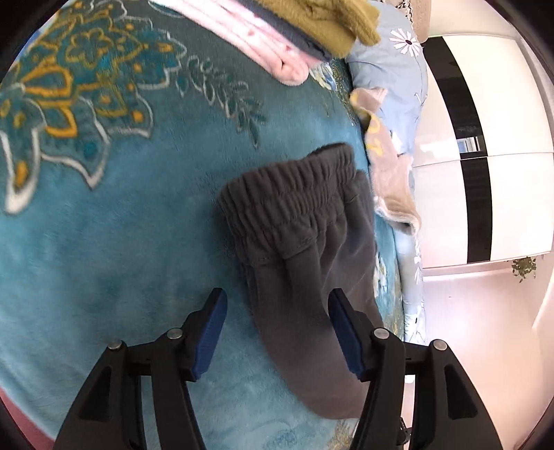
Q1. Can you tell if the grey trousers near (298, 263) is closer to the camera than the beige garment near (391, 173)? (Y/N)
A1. Y

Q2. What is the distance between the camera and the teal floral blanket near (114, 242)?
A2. Looks like 8 cm.

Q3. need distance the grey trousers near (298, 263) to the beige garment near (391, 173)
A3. 54 cm or so.

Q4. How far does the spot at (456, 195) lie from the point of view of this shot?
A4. The depth is 126 cm.

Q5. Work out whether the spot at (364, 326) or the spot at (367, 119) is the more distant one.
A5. That's the spot at (367, 119).

